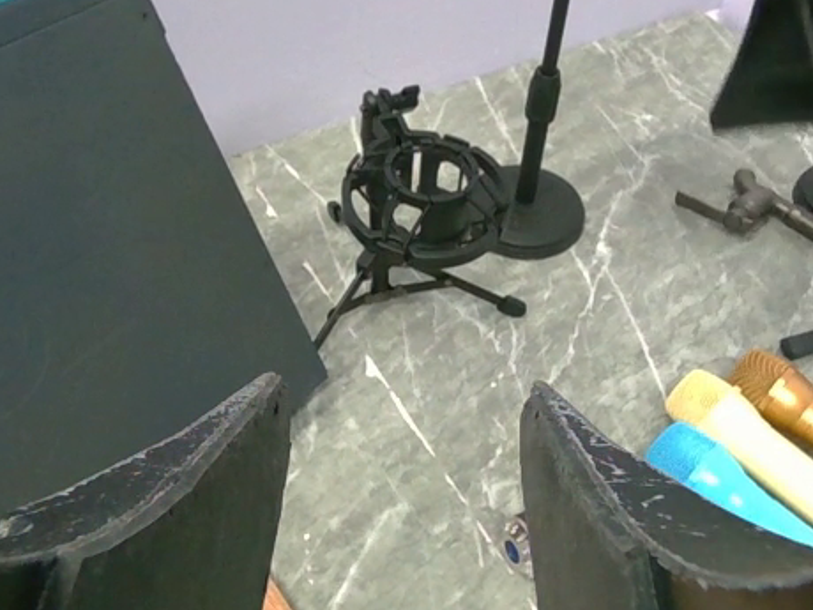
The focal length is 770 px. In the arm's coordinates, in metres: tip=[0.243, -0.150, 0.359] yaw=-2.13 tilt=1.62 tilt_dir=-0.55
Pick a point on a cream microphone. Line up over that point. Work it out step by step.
Cream microphone: at (706, 404)
Spot straight below the gripper: below the picture
Offset right in the picture ≈ 0.197 m
Offset up in the picture ≈ 0.209 m
Picture right, in the arm's axes = (cos(yaw), sin(yaw)) = (cos(-2.13), sin(-2.13)) = (-0.531, -0.848)
Picture up, in the arm's axes = (-sin(yaw), cos(yaw)) = (0.848, -0.531)
Move = offset right · picture right + offset up · picture up = 0.197 · (-0.531, -0.848) + 0.209 · (0.848, -0.531) = (0.073, -0.278) m
New position = tip + move = (0.243, -0.150) + (0.073, -0.278) = (0.316, -0.428) m
Length of the move = √(0.073² + (-0.278)²) = 0.287 m
Lined up to begin with (within 0.02 m)? 0.287 ≥ 0.02, so no
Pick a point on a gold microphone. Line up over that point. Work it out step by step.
Gold microphone: at (767, 379)
Spot straight below the gripper: below the picture
Offset right in the picture ≈ 0.245 m
Offset up in the picture ≈ 0.230 m
Picture right, in the arm's axes = (cos(yaw), sin(yaw)) = (cos(-2.13), sin(-2.13)) = (-0.531, -0.848)
Picture up, in the arm's axes = (-sin(yaw), cos(yaw)) = (0.848, -0.531)
Move = offset right · picture right + offset up · picture up = 0.245 · (-0.531, -0.848) + 0.230 · (0.848, -0.531) = (0.065, -0.330) m
New position = tip + move = (0.243, -0.150) + (0.065, -0.330) = (0.308, -0.480) m
Length of the move = √(0.065² + (-0.330)²) = 0.336 m
Lined up to begin with (within 0.02 m)? 0.336 ≥ 0.02, so no
